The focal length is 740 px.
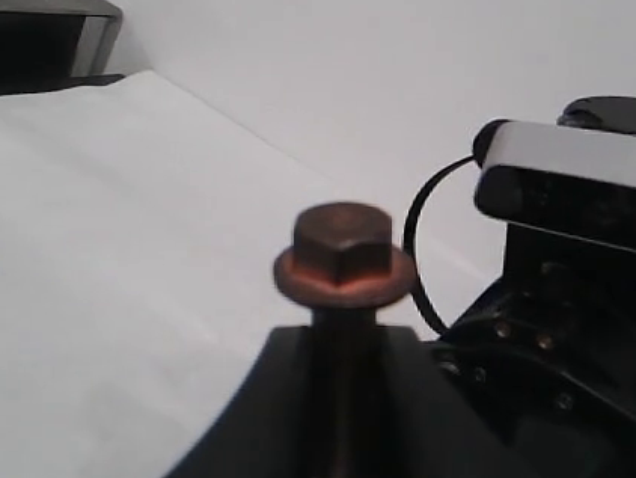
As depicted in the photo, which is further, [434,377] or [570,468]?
[570,468]

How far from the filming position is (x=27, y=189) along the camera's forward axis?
526mm

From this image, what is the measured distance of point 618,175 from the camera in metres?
0.179

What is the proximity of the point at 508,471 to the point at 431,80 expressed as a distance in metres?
0.686

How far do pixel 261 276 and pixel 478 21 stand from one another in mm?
337

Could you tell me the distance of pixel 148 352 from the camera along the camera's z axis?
0.434 meters

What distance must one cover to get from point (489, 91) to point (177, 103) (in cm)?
33.3

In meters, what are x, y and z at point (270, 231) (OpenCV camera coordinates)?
(-0.041, -0.007, 0.638)

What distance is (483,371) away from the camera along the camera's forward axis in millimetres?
199

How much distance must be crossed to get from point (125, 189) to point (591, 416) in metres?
0.466

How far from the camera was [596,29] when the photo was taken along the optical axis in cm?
66.7

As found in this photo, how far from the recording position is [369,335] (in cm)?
10.4

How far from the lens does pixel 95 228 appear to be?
1.709 feet

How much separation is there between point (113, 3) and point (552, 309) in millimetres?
754

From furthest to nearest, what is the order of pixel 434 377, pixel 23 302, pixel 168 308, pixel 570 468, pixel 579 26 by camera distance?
pixel 579 26
pixel 168 308
pixel 23 302
pixel 570 468
pixel 434 377

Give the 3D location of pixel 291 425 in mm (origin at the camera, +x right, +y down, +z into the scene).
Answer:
(-3, 21, 88)

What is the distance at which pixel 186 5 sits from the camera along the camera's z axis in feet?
2.644

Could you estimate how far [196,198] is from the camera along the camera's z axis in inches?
24.77

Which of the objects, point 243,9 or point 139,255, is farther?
point 243,9

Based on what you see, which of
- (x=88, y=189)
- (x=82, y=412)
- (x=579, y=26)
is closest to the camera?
(x=82, y=412)

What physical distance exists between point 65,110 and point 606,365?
575 millimetres

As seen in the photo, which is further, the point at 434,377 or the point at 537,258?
the point at 537,258

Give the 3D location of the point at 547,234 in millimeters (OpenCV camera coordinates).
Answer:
(65, -1, 212)
